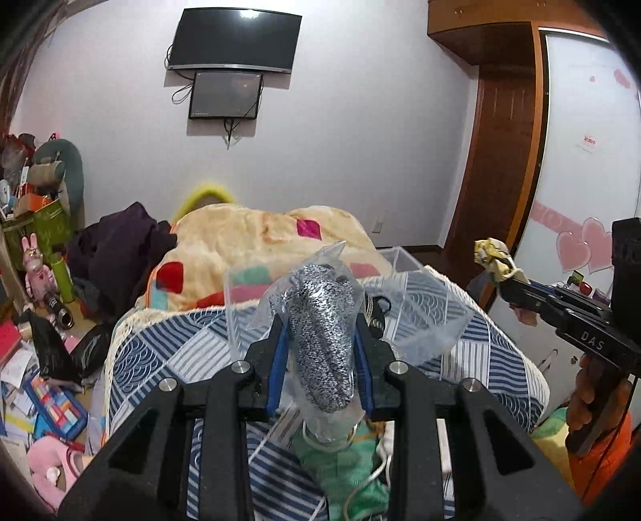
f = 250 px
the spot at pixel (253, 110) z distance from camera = 1175 millimeters
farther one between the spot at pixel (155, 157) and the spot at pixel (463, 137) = The spot at pixel (463, 137)
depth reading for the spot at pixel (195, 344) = 264 millimeters
